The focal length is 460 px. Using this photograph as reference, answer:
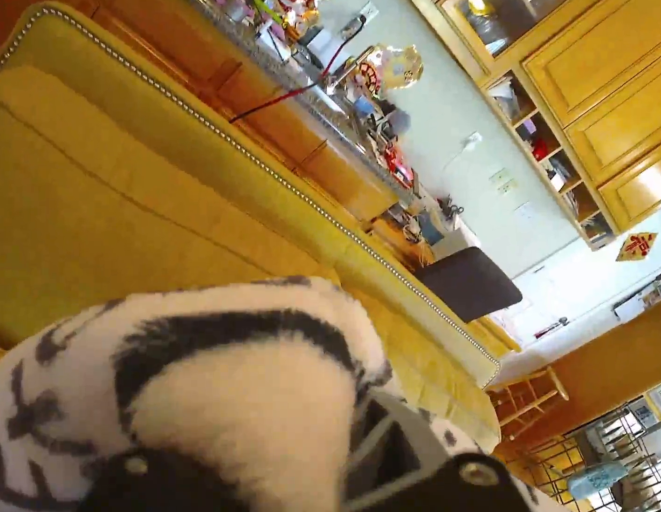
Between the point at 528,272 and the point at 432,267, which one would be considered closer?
the point at 432,267

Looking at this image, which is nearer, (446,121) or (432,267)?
(432,267)

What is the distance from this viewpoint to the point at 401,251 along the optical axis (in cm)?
205.3

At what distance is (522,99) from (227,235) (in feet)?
6.00

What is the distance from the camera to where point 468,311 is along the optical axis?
83.19 inches

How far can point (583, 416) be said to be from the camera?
135.57 inches

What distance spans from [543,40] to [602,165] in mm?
784

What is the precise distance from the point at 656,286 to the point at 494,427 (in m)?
3.09

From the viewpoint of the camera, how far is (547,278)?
10.445 feet

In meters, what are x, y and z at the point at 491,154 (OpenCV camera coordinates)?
(0.899, -0.561, 2.486)

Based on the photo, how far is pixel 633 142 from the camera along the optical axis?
2142mm

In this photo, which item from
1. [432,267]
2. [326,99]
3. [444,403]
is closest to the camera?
[444,403]

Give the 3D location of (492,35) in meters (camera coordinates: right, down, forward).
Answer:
(0.683, -0.918, 1.816)

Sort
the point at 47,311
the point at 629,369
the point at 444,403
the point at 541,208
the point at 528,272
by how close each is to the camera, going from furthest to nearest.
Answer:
the point at 629,369
the point at 528,272
the point at 541,208
the point at 444,403
the point at 47,311

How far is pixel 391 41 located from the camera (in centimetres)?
204.7

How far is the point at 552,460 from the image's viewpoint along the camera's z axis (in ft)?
12.03

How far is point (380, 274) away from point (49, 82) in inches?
28.37

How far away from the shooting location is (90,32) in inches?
25.15

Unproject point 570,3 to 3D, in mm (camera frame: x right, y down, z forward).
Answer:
(975, -1016, 1694)

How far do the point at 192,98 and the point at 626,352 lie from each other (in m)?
3.92

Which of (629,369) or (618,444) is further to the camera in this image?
(629,369)

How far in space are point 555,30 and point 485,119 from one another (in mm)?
632

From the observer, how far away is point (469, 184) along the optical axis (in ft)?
8.52
